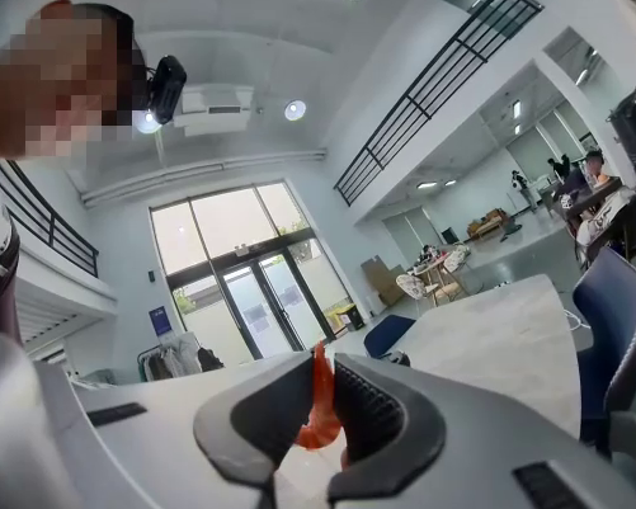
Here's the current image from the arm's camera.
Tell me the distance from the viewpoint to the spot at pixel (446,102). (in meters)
approximately 2.471 meters
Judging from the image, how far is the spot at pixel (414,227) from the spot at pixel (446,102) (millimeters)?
approximately 4875 millimeters
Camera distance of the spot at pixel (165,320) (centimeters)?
approximately 277.2 centimeters
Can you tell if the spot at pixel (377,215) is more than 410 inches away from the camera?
no
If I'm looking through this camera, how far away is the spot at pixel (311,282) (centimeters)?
approximately 451.0 centimeters
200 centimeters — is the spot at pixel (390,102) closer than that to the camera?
no
